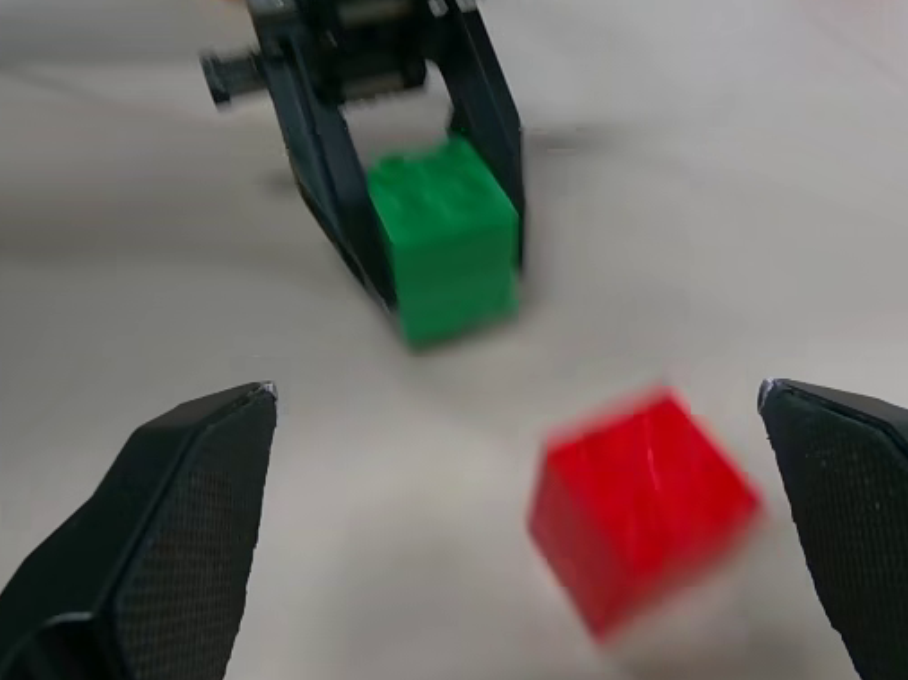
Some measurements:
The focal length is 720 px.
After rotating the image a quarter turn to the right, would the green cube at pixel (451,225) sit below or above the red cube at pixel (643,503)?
Above
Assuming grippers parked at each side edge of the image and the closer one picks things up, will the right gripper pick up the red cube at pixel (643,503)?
Yes
